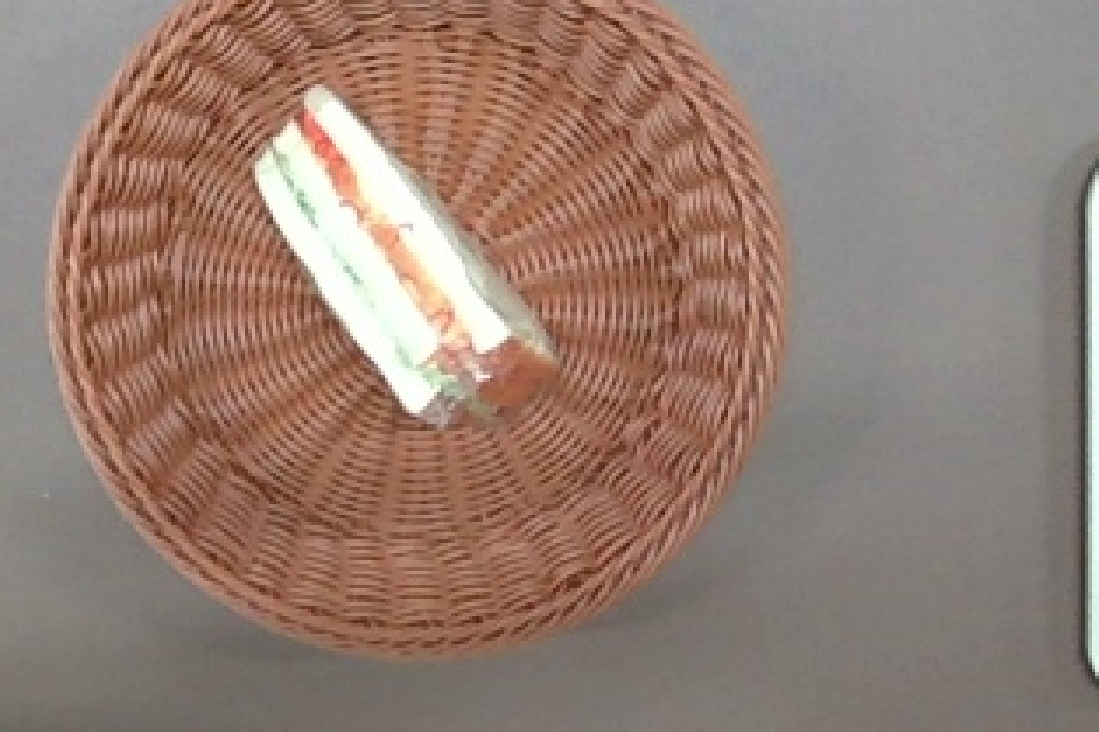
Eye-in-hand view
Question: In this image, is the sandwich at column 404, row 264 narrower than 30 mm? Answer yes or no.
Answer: no

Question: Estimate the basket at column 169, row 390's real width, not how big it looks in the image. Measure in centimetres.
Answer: 29.4 cm

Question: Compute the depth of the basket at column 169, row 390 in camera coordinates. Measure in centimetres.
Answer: 59.0 cm

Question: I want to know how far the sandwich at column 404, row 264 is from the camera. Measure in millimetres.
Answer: 490 mm

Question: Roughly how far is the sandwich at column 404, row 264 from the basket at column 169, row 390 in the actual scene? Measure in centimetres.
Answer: 14.9 cm

